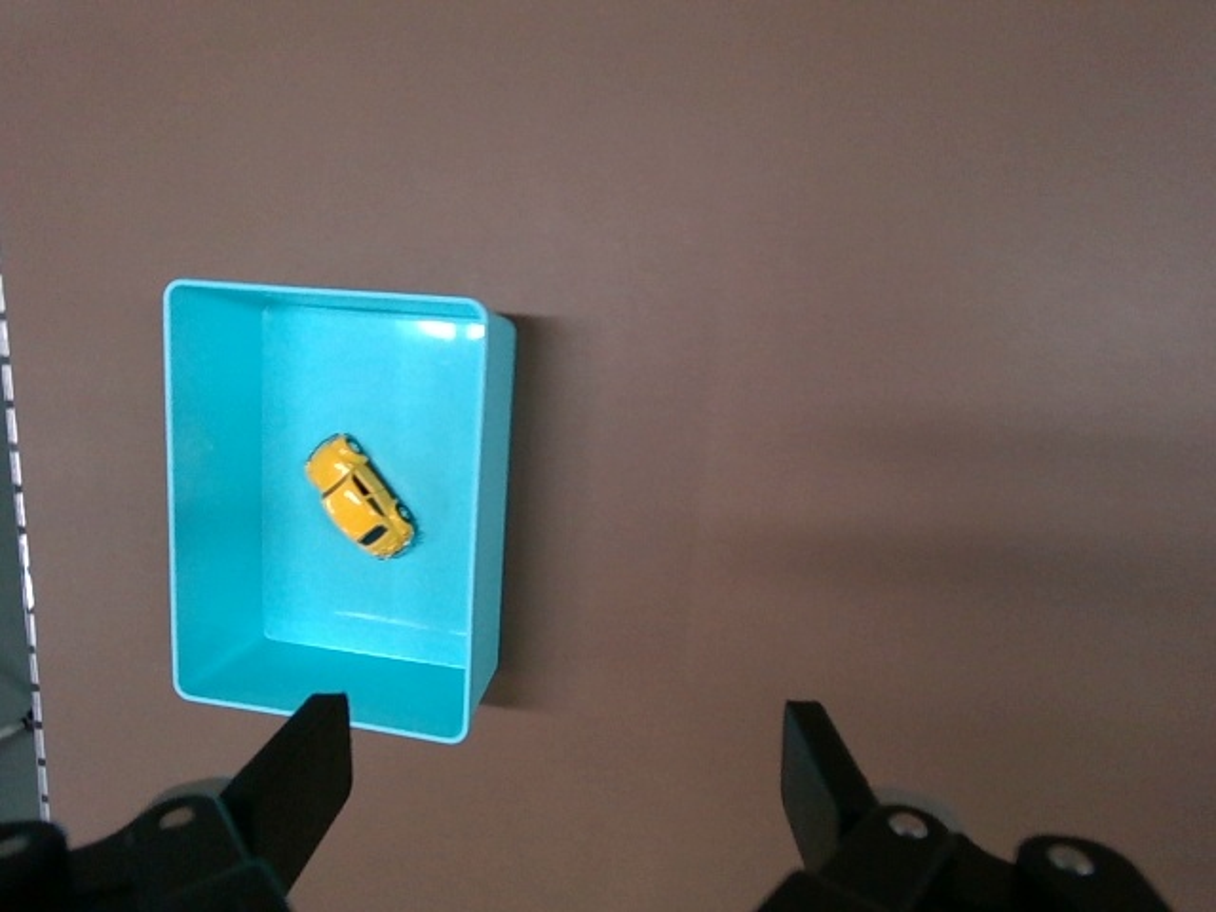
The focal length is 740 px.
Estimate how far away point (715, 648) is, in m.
0.60
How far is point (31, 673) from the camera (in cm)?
71.2
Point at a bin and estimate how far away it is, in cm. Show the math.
Pixel: (491, 496)
Edge pixels: (167, 503), (505, 522)
Apparent span = √((505 − 167)² + (522 − 503)²) = 339 px
Actual span ≈ 25.2 cm
Depth = focal length × actual span ÷ apparent span = 740 × 25.2 ÷ 339 = 55.0 cm
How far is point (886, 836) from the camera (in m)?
0.10
